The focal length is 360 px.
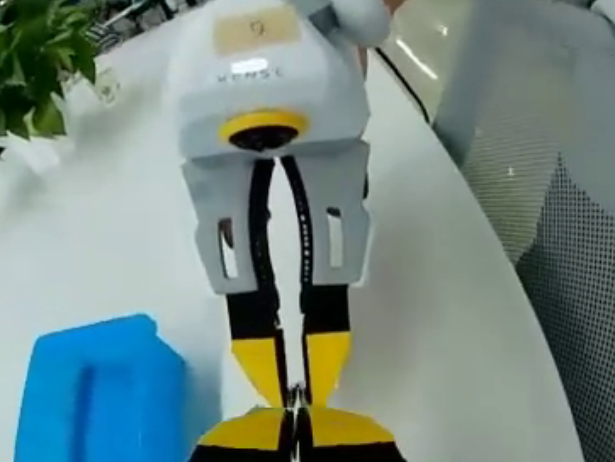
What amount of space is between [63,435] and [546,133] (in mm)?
443

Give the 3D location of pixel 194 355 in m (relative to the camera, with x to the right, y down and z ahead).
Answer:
(-0.081, 0.089, 0.237)

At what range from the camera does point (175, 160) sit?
0.43 m

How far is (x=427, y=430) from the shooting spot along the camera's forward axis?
6.66 inches

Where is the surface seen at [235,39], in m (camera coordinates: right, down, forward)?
(-0.020, -0.055, 0.091)

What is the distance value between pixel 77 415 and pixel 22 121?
19.43 inches

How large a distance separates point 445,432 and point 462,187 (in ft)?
0.64

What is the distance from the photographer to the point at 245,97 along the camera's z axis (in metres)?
0.10

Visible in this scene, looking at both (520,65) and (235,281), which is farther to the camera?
(520,65)

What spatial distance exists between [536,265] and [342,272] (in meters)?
0.18

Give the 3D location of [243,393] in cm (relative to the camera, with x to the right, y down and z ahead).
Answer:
(-4.0, 10.4, 21.0)

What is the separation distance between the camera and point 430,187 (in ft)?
0.95

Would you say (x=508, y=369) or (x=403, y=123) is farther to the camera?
(x=403, y=123)

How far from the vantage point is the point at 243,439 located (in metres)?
0.08

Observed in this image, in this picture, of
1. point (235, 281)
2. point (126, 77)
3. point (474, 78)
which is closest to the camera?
point (235, 281)

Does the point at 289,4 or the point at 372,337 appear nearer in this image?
the point at 289,4

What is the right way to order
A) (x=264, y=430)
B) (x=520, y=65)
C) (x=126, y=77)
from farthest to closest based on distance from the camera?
(x=126, y=77) > (x=520, y=65) > (x=264, y=430)

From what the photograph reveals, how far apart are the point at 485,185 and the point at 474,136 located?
5.0 centimetres

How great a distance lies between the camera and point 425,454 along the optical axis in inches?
6.29

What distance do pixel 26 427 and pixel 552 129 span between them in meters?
0.45

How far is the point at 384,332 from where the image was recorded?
0.712 feet

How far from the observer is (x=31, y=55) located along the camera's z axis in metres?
0.40

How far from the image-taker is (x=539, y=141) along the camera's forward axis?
23.9 cm
